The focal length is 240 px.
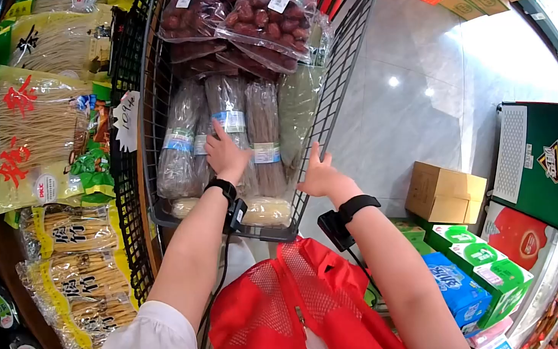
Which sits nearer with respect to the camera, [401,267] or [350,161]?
[401,267]

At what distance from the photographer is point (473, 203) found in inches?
43.02

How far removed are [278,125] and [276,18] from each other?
0.277 m

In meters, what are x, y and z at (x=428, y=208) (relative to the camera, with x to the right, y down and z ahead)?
(0.810, 0.175, 1.078)

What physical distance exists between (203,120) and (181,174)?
6.42 inches

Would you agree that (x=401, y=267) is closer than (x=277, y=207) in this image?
Yes

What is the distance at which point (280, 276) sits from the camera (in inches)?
17.79

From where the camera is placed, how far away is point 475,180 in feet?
3.506

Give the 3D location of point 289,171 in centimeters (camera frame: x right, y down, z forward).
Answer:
(2.7, -0.9, 63.3)

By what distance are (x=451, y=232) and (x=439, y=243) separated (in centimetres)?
18.9

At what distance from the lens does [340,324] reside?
0.255 metres

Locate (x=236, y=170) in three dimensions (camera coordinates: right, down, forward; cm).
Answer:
(-8.6, -0.9, 46.7)

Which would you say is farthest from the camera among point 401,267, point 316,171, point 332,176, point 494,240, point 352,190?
point 494,240

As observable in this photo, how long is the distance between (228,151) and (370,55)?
110.6 centimetres

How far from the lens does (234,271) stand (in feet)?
1.977

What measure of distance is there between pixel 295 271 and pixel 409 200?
3.757ft

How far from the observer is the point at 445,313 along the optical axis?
18.1 cm

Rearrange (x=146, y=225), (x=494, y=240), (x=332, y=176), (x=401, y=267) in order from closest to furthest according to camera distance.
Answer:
(x=401, y=267), (x=332, y=176), (x=146, y=225), (x=494, y=240)

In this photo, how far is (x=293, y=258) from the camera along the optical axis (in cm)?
50.8

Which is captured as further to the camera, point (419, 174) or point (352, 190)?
point (419, 174)

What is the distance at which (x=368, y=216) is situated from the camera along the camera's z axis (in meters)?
0.309

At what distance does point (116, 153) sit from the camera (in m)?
0.397

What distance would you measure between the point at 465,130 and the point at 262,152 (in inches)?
61.28
